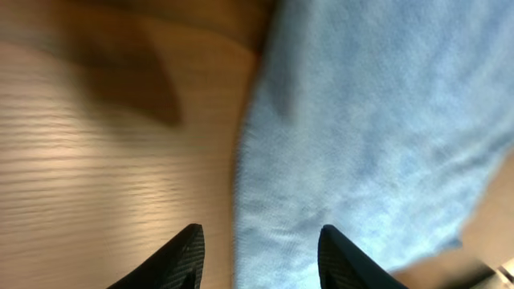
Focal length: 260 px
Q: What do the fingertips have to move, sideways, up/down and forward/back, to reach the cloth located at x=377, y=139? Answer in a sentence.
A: The move is 3.1 inches right, 0.0 inches up and 3.4 inches forward.
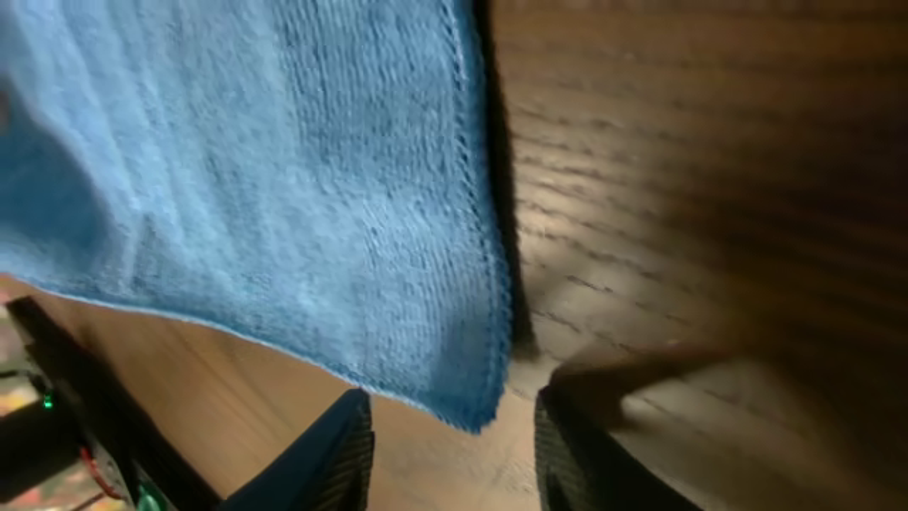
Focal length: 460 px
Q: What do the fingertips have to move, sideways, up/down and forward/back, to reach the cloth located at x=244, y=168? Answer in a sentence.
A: The move is 2.3 inches left, 1.5 inches up and 2.2 inches forward.
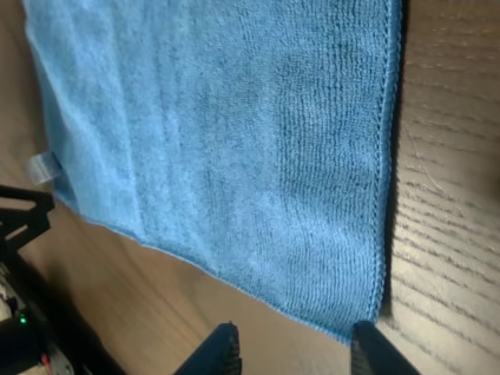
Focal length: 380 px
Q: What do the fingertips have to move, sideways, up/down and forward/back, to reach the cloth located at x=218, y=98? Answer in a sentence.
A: The move is 1.3 inches left, 1.8 inches up and 4.1 inches forward.
